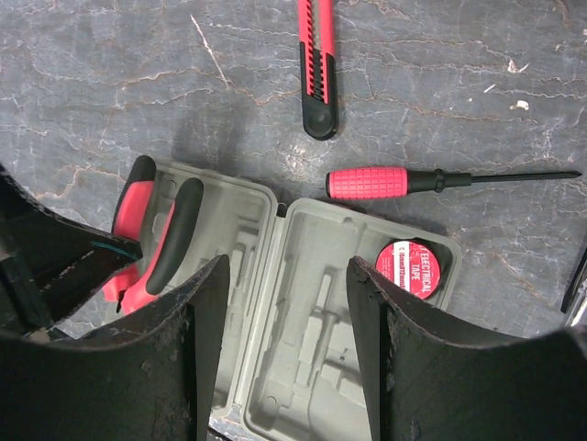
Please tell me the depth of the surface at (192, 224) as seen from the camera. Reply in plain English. The camera sees the surface at (192, 224) at a depth of 22.8 centimetres.
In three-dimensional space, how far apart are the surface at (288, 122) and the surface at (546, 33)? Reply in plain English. The estimated distance from the surface at (546, 33) to the surface at (288, 122) is 17.6 centimetres.
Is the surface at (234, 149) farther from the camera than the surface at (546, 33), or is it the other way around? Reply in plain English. Of the surface at (234, 149) and the surface at (546, 33), the one with the larger depth is the surface at (234, 149).
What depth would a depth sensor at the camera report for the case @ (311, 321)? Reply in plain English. From the lens, the case @ (311, 321) is about 28.6 centimetres away.
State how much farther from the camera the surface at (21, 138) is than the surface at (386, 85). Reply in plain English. The extra depth of the surface at (21, 138) over the surface at (386, 85) is 10.2 centimetres.
